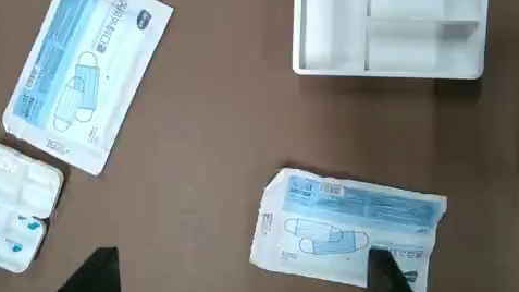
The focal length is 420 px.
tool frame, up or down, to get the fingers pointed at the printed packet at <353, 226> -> down
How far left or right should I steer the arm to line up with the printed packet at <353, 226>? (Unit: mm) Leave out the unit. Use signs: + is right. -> 114
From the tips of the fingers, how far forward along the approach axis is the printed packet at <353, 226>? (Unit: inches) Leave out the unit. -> 15.4
